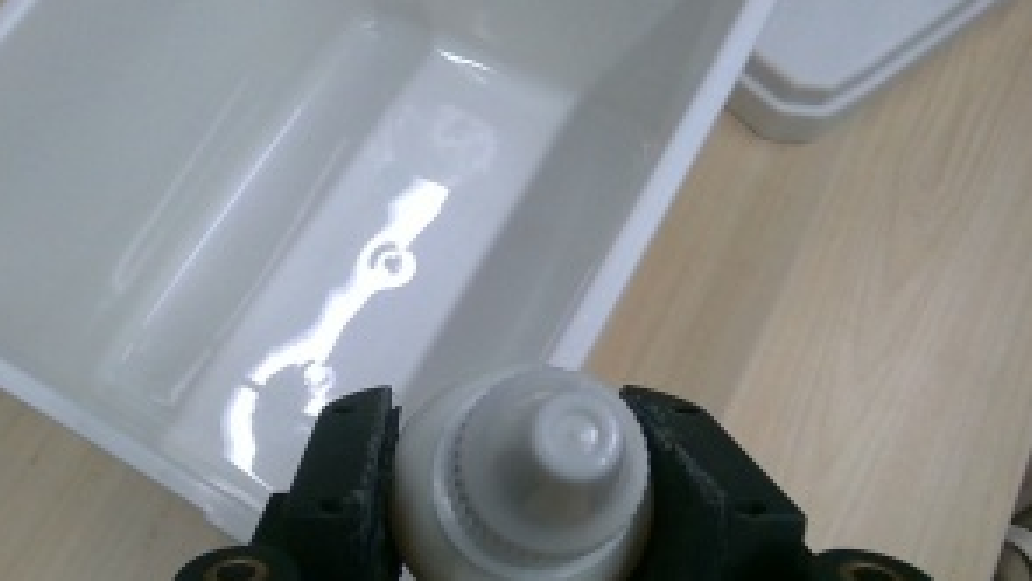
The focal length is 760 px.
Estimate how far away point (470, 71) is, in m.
0.342
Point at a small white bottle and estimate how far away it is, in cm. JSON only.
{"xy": [522, 505], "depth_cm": 7.9}
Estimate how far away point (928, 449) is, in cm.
29.3
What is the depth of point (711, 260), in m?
0.317
